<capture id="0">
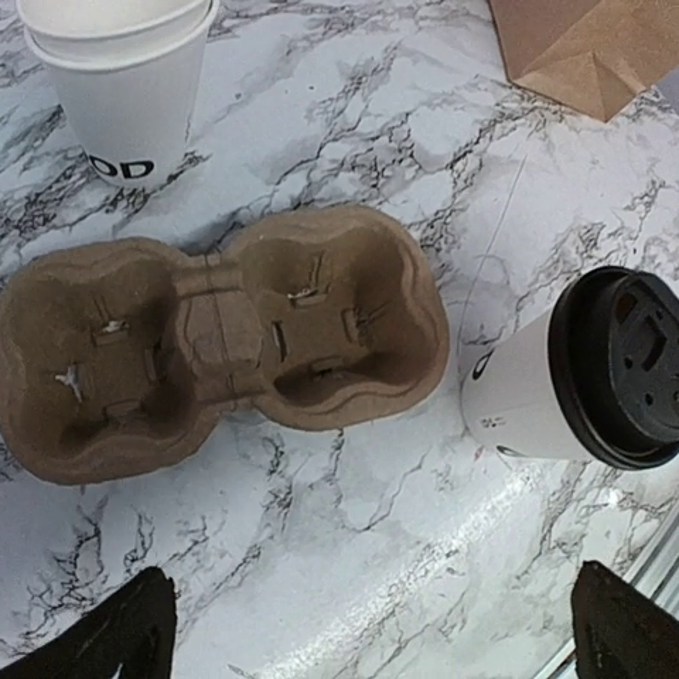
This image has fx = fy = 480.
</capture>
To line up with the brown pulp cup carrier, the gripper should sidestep left.
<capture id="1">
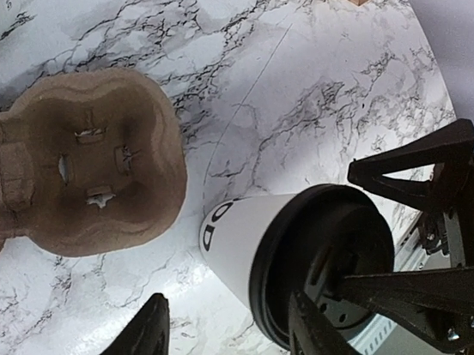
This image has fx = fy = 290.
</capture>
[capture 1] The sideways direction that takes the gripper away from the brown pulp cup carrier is right.
